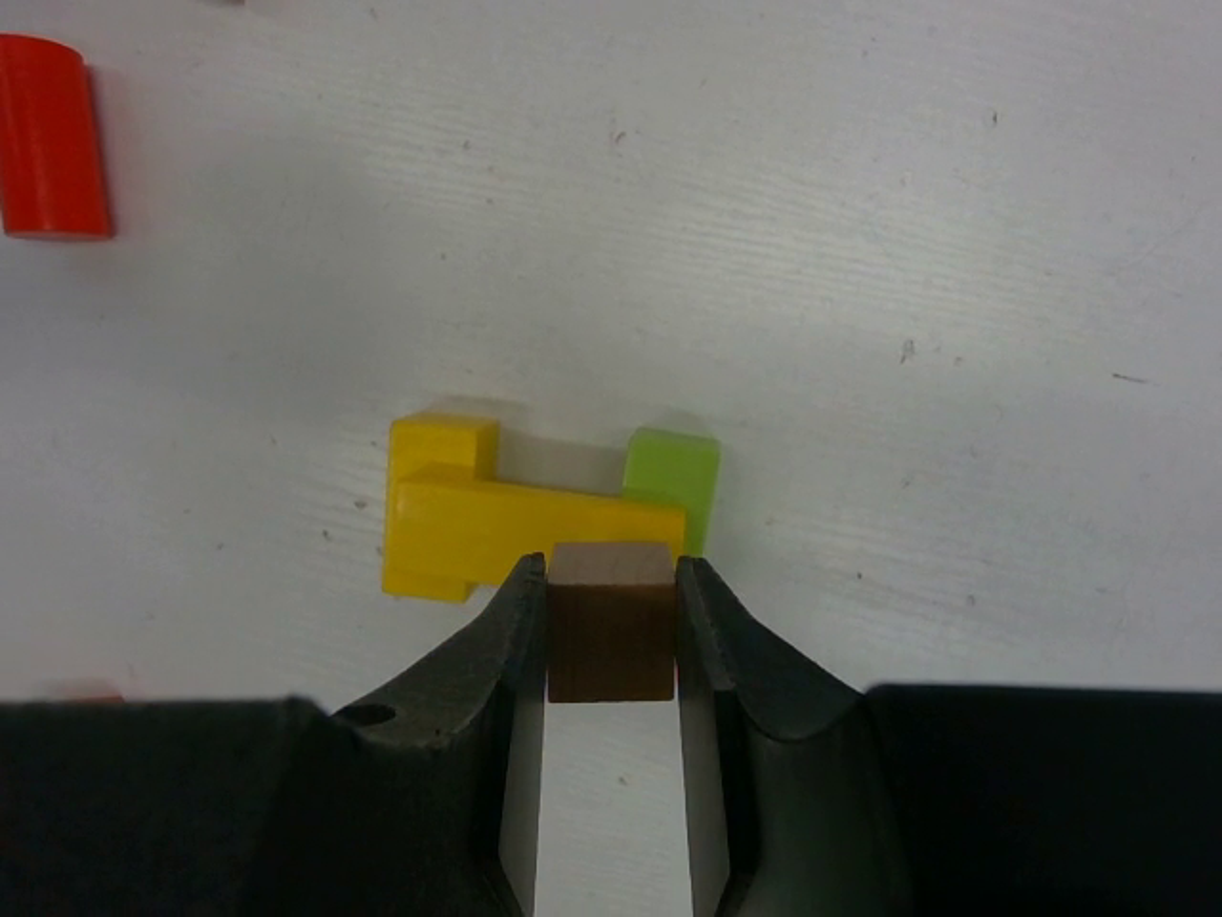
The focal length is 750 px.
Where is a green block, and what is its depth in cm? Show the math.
Position in the image: (673, 467)
Edges: (622, 483), (712, 498)
Apparent size = sqrt((712 - 622)^2 + (498 - 483)^2) = 91 px
Actual size: about 2.4 cm
Depth = focal length * actual size / apparent size = 750 * 2.4 / 91 = 19.8 cm
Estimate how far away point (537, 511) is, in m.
0.19
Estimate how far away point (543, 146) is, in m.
0.20
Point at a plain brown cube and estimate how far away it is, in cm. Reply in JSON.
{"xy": [608, 587], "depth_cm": 13.0}
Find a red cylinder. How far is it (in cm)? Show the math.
Position in the image: (52, 186)
Edges: (56, 44), (56, 237)
Apparent size = 237 - 44 = 193 px
Actual size: about 5.1 cm
Depth = focal length * actual size / apparent size = 750 * 5.1 / 193 = 19.8 cm
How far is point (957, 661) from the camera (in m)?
0.23
